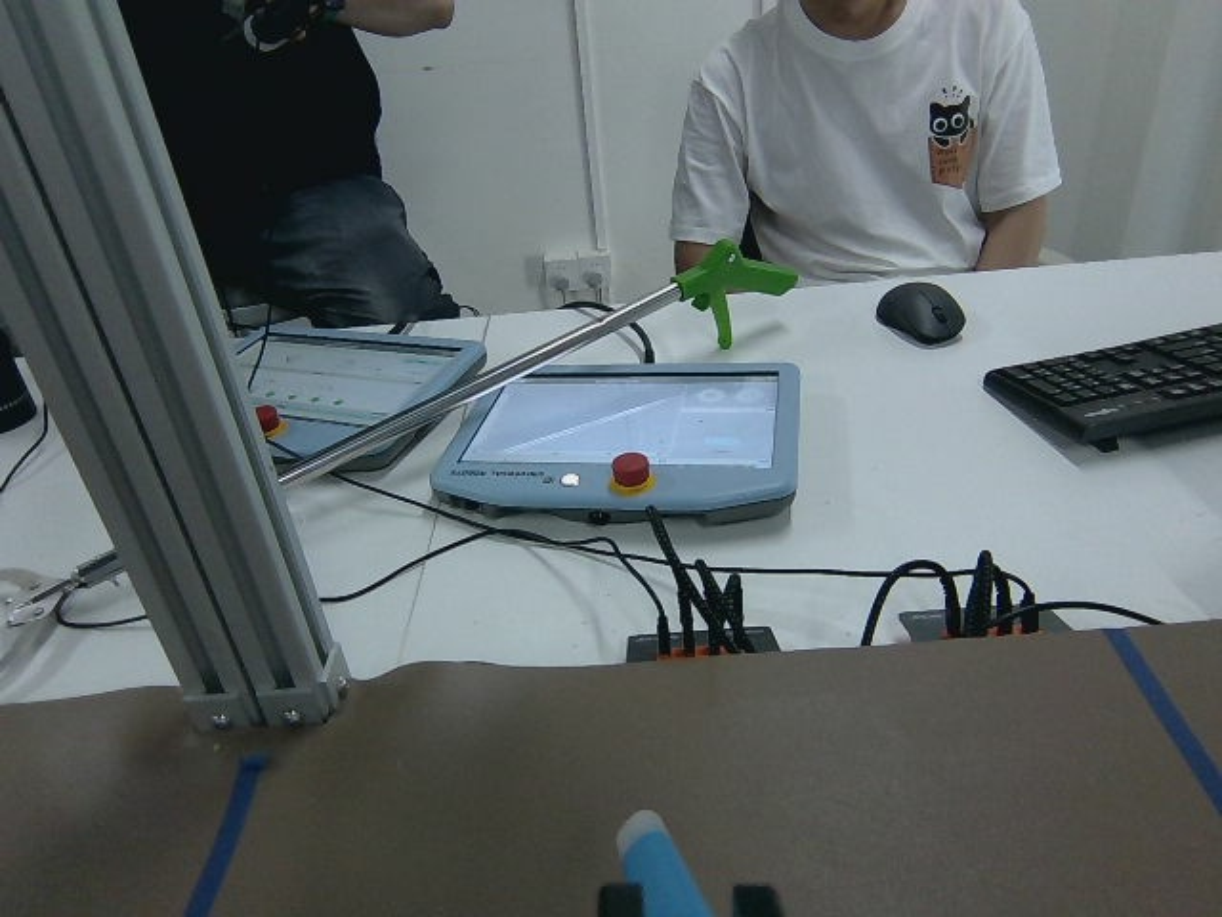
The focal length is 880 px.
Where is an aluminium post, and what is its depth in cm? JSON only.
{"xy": [174, 478], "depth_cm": 33.7}
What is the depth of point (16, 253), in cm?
29.2
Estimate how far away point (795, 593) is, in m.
0.619
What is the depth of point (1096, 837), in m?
0.334
